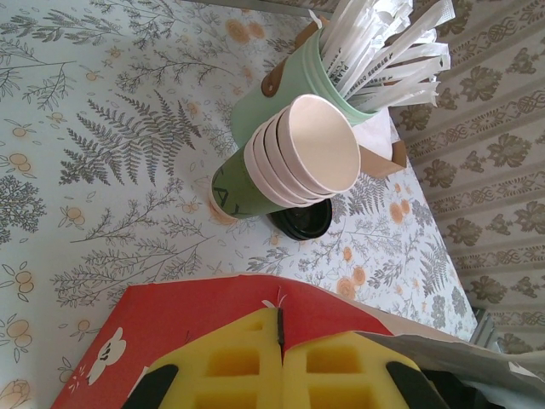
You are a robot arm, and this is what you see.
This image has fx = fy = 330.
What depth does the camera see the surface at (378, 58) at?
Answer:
roughly 27.8 cm
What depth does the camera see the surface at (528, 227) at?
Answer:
roughly 65.2 cm
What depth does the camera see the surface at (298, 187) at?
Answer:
roughly 27.1 cm
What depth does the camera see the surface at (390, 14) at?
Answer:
roughly 26.3 cm
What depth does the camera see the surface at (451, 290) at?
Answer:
roughly 67.5 cm
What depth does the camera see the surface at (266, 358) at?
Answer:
roughly 6.6 cm
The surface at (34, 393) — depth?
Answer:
roughly 24.0 cm
